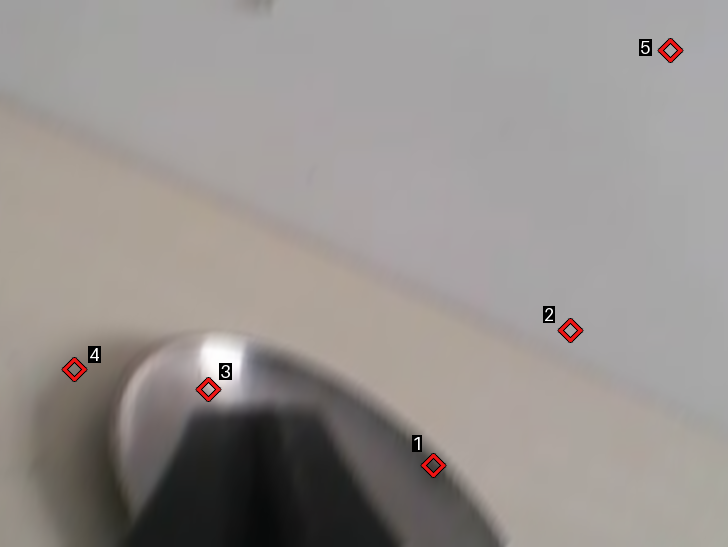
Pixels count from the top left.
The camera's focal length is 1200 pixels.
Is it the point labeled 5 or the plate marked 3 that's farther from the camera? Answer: the point labeled 5
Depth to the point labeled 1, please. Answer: 58.7 cm
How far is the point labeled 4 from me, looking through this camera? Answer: 50.2 cm
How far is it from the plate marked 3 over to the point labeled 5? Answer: 34.3 cm
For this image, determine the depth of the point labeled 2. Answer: 81.0 cm
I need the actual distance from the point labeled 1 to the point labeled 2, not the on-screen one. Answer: 25.1 cm
